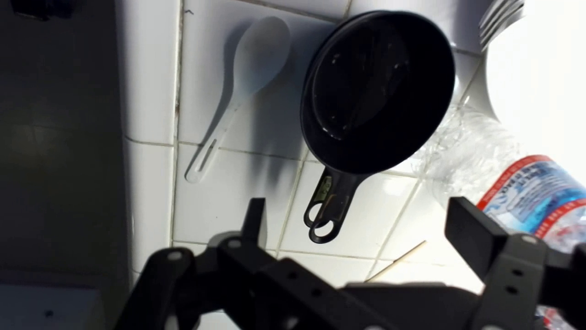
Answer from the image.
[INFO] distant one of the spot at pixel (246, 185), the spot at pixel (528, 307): the spot at pixel (246, 185)
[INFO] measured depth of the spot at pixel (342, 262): 37 cm
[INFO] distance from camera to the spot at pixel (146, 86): 24 cm
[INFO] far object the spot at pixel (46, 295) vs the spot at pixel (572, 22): the spot at pixel (46, 295)
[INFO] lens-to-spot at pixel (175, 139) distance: 26 cm
